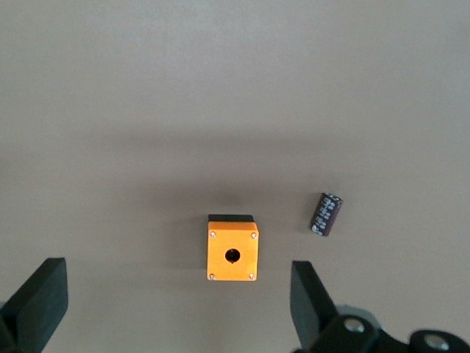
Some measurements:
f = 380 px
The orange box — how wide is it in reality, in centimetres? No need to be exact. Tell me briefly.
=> 7 centimeters
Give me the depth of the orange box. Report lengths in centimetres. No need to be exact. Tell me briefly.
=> 55 centimeters from the camera.
